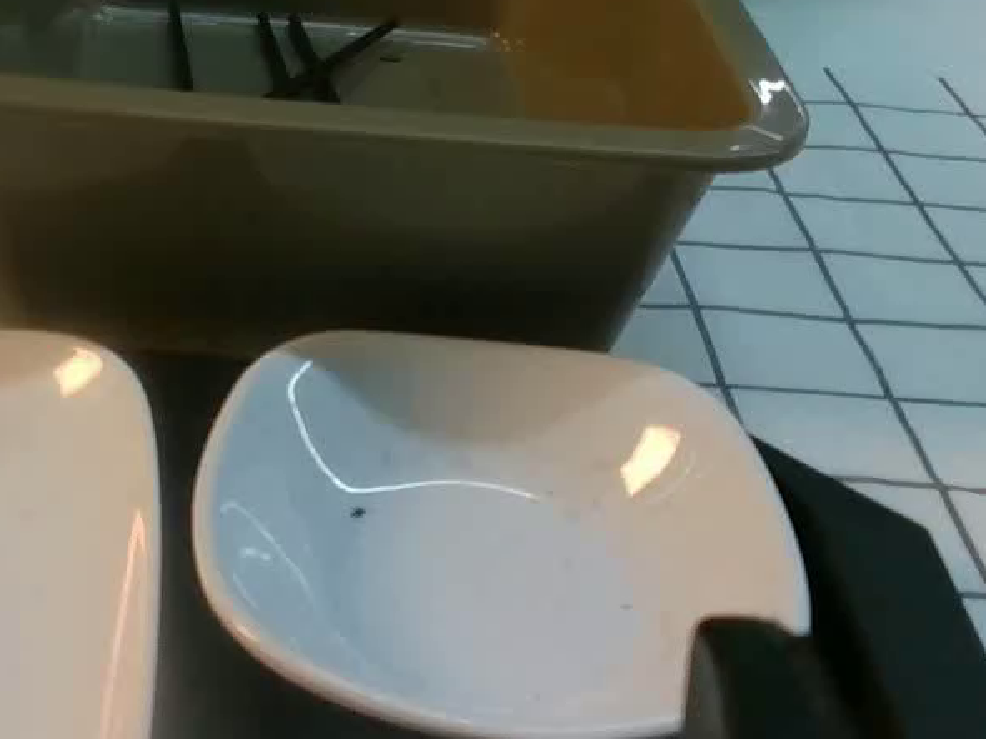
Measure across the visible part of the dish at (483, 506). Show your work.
Real size ≈ 13.3 cm
Edges: (193, 515), (804, 571)
Size in the image = √((804 − 193)² + (571 − 515)²) = 614 px
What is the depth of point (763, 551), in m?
0.337
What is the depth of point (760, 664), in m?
0.100
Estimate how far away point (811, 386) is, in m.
0.443
